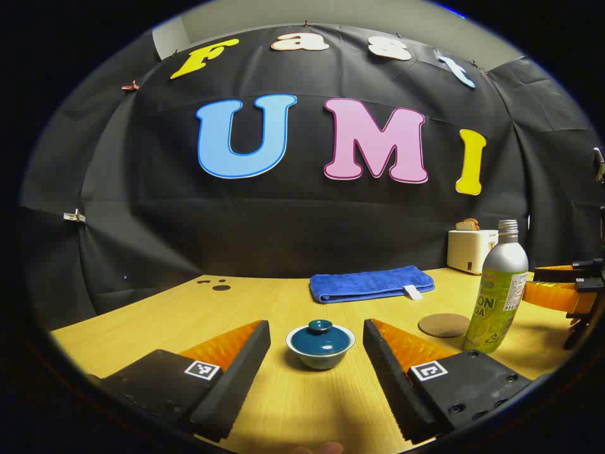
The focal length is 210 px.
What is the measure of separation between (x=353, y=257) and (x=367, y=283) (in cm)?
14.8

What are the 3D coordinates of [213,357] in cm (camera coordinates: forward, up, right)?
(8.0, -7.9, -5.0)

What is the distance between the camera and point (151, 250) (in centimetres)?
56.4

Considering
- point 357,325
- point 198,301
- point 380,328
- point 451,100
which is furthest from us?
point 451,100

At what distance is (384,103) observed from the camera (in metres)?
0.55

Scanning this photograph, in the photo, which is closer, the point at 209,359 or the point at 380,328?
the point at 209,359

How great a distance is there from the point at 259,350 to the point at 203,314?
11.91 inches

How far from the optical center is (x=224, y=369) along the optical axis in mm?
70

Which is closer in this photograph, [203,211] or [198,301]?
[198,301]

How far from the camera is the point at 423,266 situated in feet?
2.02

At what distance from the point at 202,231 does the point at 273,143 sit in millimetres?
385

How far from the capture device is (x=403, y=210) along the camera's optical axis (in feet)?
1.93

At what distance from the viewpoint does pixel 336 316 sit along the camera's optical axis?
34.7 cm

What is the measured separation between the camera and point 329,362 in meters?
0.17

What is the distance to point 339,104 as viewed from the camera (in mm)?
547

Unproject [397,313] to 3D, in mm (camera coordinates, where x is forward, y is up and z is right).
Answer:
(323, -190, 181)

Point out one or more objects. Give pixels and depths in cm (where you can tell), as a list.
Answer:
- water bottle [500,289]
- small teacup [321,347]: 17.2 cm
- folded blue towel [370,284]: 47.3 cm
- round brown coaster [443,324]: 23.5 cm
- table [293,403]

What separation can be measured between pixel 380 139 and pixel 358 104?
0.17 metres
